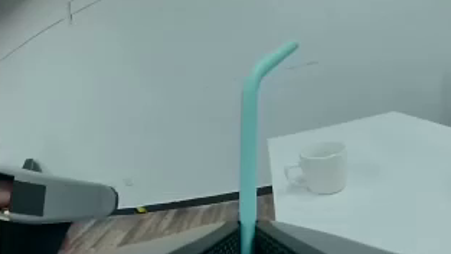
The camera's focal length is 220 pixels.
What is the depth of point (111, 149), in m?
1.794
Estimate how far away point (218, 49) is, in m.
1.657
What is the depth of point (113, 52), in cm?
166.1
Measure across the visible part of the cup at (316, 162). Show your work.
Physical span ≈ 10.0 cm
Endpoints: (316, 145), (316, 192)
Span in pixels = 192 - 145 = 47 px
